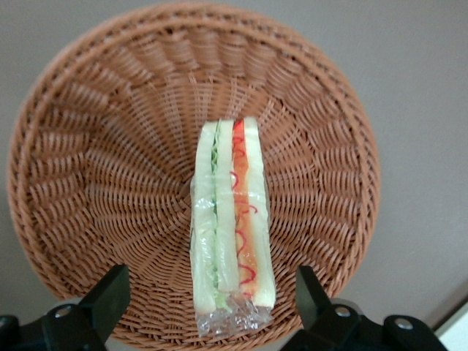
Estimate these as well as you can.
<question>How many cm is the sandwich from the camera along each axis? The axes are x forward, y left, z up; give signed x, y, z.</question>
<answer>(18.3, 0.3, -3.3)</answer>
